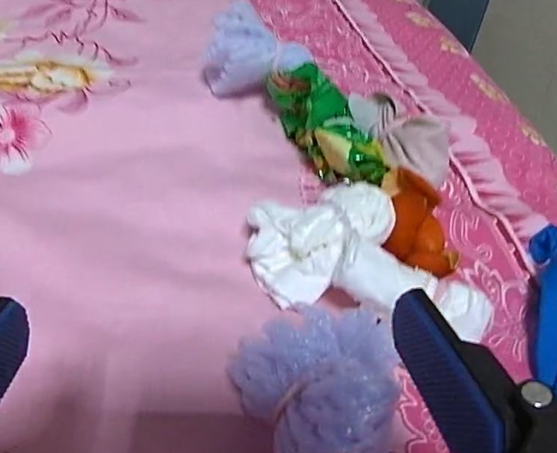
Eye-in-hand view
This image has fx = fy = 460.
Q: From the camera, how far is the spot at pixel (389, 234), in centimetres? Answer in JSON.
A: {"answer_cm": 23.4}
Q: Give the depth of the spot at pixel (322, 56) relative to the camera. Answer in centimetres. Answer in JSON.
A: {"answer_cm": 41.3}
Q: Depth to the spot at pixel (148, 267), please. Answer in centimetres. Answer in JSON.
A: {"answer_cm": 21.7}
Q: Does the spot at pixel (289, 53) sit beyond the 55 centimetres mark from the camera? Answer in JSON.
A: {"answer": false}
